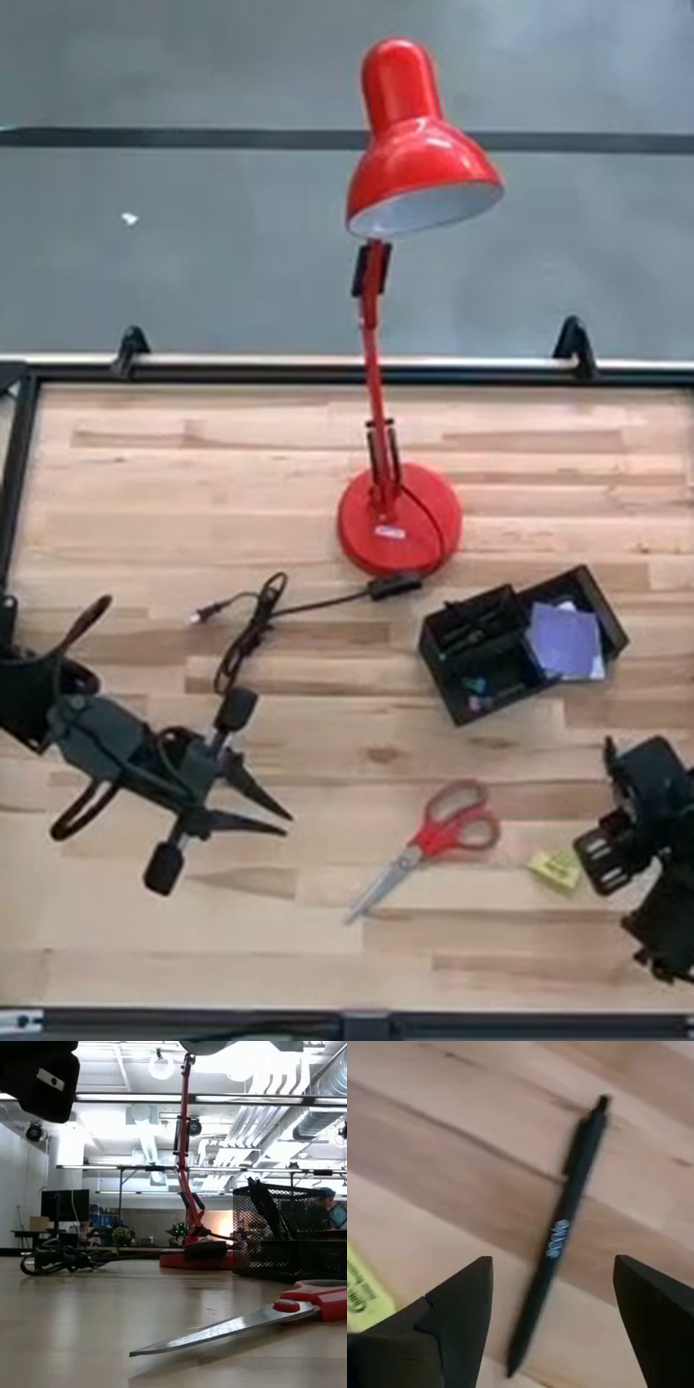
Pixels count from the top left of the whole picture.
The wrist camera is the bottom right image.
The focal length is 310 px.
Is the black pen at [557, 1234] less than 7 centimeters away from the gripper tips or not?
Yes

